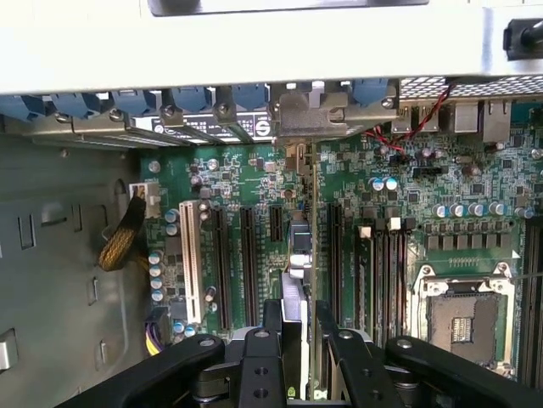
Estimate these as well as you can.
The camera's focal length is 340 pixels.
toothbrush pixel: not in the image
CPU socket position in the image: (461, 319)
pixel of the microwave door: no microwave door in this image
